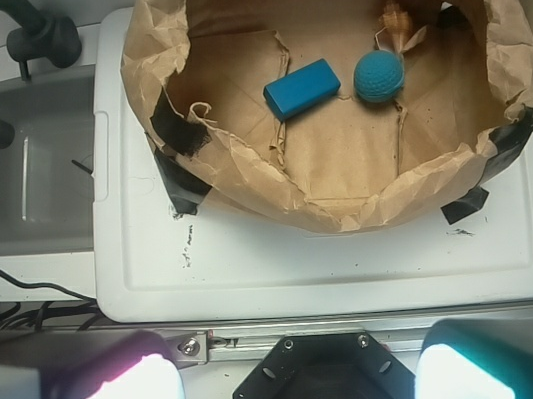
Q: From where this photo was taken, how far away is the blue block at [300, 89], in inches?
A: Around 11 in
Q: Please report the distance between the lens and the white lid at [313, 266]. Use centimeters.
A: Around 28 cm
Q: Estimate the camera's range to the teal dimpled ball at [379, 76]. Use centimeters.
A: Around 26 cm
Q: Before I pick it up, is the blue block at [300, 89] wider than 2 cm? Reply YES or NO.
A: YES
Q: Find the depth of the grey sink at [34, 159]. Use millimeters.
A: Around 299 mm
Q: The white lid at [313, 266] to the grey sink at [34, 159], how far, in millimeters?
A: Around 283 mm
